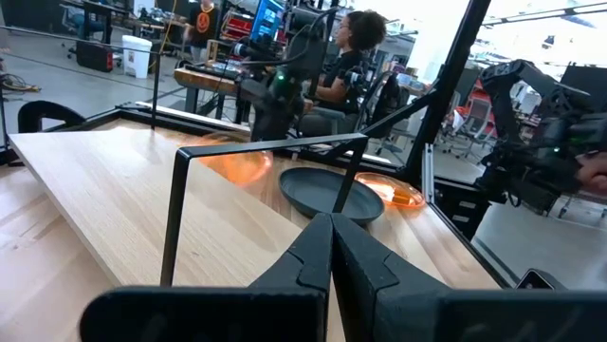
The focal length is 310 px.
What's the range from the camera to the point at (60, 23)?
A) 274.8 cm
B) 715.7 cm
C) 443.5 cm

C)

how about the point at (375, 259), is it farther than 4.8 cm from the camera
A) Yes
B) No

A)

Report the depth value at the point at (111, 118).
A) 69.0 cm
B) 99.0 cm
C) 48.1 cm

A)

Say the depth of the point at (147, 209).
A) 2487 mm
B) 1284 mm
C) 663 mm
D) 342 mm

D)

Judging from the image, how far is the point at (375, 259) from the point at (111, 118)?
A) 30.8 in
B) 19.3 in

A)

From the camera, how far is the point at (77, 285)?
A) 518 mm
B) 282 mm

B)

